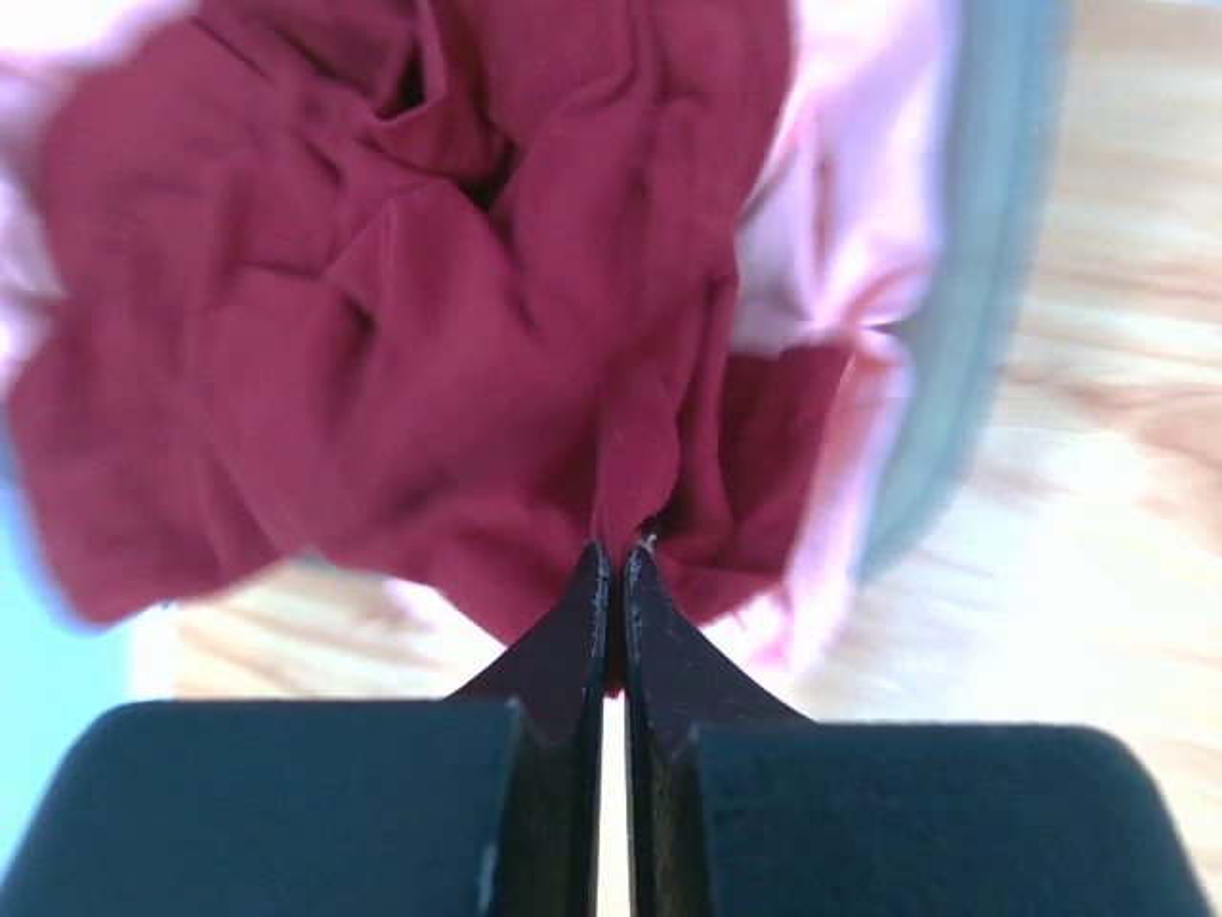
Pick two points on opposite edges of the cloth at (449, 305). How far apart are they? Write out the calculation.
Real span ≈ 25.0 cm
Edges: (68, 281), (883, 334)
Span in pixels = sqrt((883 - 68)^2 + (334 - 281)^2) = 817 px
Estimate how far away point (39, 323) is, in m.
0.23
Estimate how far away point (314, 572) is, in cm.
33.3
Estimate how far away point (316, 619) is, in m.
0.34
